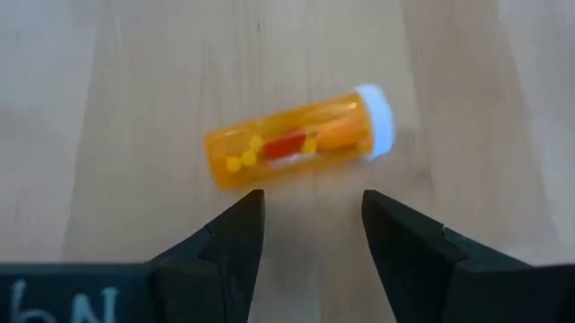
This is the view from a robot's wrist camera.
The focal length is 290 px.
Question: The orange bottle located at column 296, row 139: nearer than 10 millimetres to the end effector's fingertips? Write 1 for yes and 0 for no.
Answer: 0

